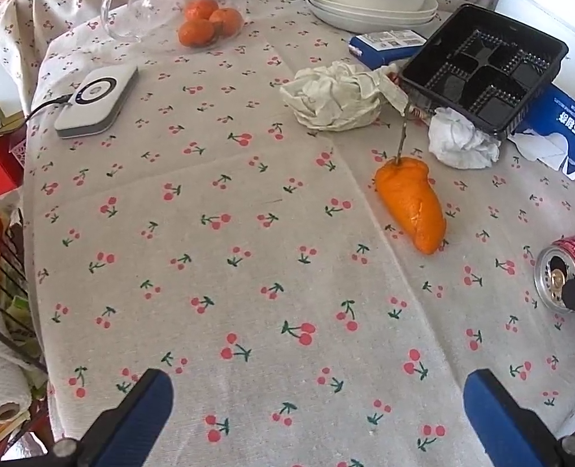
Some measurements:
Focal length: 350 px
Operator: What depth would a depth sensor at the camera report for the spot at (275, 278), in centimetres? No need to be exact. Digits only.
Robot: 19
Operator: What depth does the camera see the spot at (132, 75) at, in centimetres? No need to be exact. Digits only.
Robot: 29
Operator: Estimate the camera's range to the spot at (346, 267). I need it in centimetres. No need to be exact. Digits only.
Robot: 20
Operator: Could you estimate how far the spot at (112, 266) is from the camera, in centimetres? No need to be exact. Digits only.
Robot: 19
